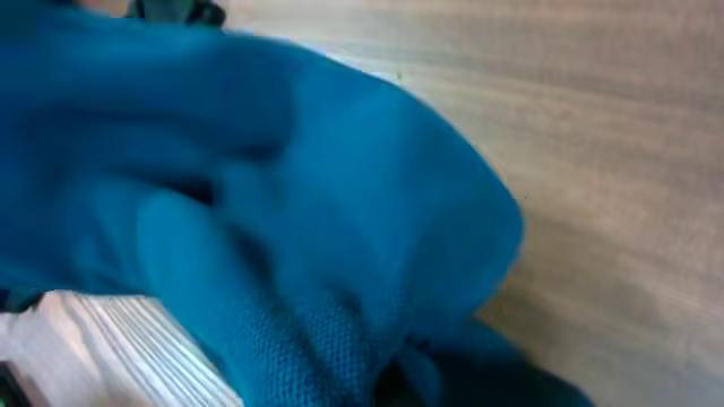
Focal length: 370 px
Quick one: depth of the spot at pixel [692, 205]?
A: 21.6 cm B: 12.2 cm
A: 21.6 cm
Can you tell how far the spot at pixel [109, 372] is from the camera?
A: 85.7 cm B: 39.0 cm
B: 39.0 cm
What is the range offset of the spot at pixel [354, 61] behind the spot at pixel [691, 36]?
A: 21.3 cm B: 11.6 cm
B: 11.6 cm
